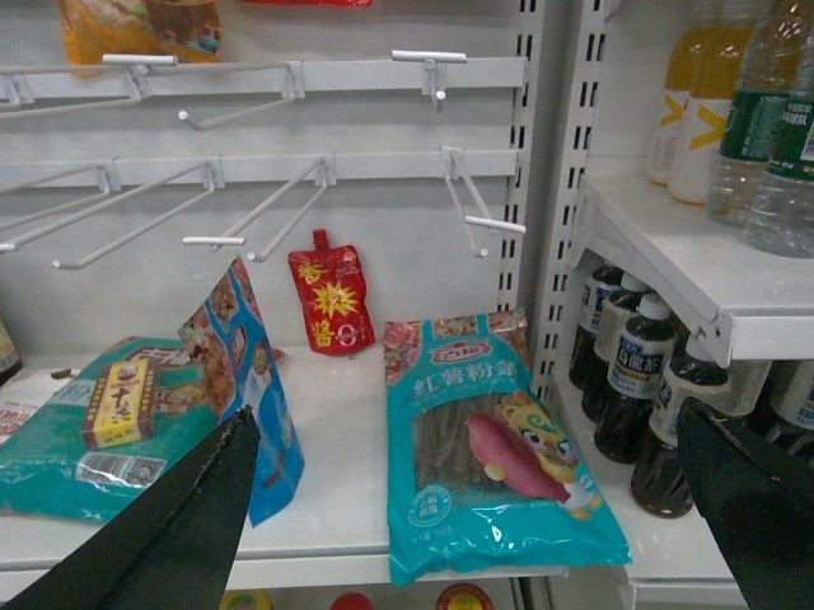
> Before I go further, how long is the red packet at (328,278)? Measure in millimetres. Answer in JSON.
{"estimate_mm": 175}
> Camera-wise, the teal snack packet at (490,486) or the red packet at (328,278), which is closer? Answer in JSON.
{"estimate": "teal snack packet"}
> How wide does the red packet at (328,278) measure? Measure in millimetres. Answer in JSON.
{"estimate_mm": 90}
